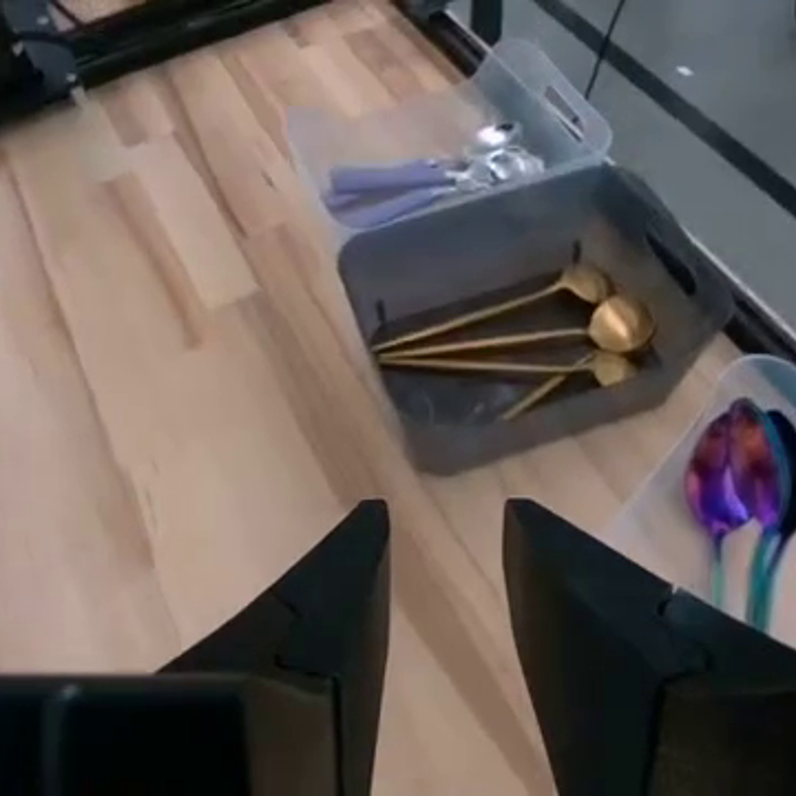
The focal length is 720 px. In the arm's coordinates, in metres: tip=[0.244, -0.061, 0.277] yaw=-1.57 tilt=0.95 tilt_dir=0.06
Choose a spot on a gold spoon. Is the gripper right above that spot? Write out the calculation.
Gold spoon: pixel (582, 279)
Where the gripper would land: (456, 769)
Gap right in the image ≈ 0.102 m
Gap up in the image ≈ 0.304 m
Image right, in the arm's axes = (cos(yaw), sin(yaw)) = (cos(-1.57), sin(-1.57)) = (0.001, -1.000)
Image up, in the arm's axes = (-sin(yaw), cos(yaw)) = (1.000, 0.001)
Move = gap right · image right + gap up · image up = 0.102 · (0.001, -1.000) + 0.304 · (1.000, 0.001) = (0.304, -0.102) m
New position = tip + move = (0.244, -0.061) + (0.304, -0.102) = (0.548, -0.163) m
Length of the move = √(0.304² + (-0.102)²) = 0.321 m
Lined up (within 0.02 m)? 0.321 ≥ 0.02, so no
